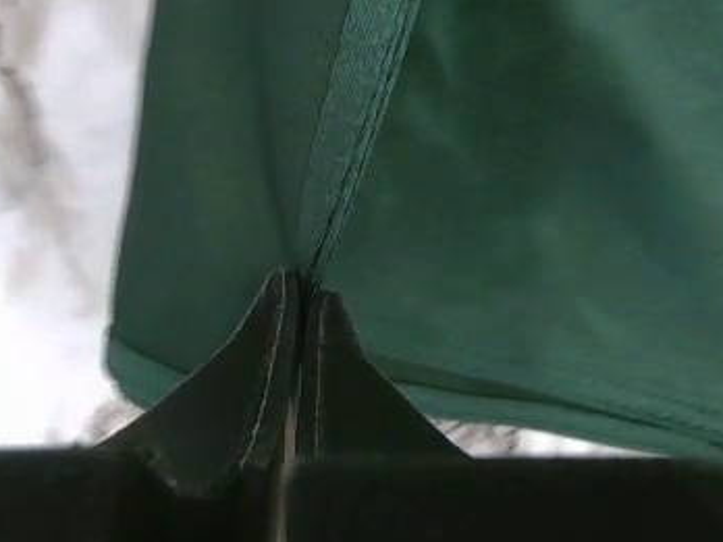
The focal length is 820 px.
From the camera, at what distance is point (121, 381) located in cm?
18.7

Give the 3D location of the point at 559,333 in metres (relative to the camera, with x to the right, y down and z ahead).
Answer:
(0.046, 0.014, 0.191)

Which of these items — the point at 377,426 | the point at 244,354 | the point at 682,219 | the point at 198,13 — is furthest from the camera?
the point at 682,219

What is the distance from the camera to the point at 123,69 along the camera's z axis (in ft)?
0.54

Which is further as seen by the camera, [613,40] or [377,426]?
[613,40]

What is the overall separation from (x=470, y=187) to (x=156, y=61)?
71mm

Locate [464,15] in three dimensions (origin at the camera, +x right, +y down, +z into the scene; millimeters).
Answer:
(21, -52, 162)

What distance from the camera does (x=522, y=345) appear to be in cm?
19.1

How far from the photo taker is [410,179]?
6.85 inches

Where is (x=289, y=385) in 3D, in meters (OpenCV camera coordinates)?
(-0.009, 0.014, 0.100)

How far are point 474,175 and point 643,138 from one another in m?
0.04

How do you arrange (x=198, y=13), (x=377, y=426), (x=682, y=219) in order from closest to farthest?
(x=377, y=426) → (x=198, y=13) → (x=682, y=219)

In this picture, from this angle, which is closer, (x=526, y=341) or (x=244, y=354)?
(x=244, y=354)

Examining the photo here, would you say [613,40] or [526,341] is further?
[526,341]

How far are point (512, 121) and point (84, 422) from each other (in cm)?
12.2

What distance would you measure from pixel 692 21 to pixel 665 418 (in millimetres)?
94

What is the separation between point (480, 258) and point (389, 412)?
3.82 inches

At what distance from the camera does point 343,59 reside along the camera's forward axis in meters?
0.15

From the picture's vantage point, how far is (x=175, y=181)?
0.549 ft

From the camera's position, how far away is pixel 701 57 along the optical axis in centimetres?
16.8

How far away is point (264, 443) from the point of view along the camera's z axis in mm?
82

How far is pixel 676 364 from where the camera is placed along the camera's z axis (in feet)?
0.64

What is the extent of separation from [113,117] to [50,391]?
0.224ft
